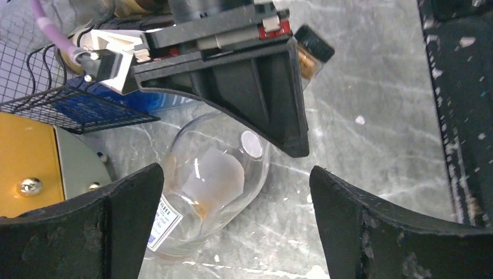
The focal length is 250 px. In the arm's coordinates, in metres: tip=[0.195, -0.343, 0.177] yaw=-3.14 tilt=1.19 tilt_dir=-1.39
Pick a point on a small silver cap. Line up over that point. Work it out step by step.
Small silver cap: pixel (29, 185)
Going straight down, the gripper lands at: (298, 190)
Offset right in the image ~ -0.271 m
Offset up in the image ~ 0.000 m
Image right, in the arm's axes = (cos(yaw), sin(yaw)) = (cos(-3.14), sin(-3.14)) = (-1.000, -0.002)
Image up, in the arm's axes = (-sin(yaw), cos(yaw)) = (0.002, -1.000)
Move = offset right * image right + offset up * image up = -0.271 * (-1.000, -0.002) + 0.000 * (0.002, -1.000) = (0.271, 0.001) m
Target = tip + move = (0.195, -0.343) + (0.271, 0.001) = (0.466, -0.342) m
Distance to move = sqrt(0.271**2 + 0.001**2) = 0.271 m
Lined up before moving (within 0.02 m)? 0.271 >= 0.02, so no
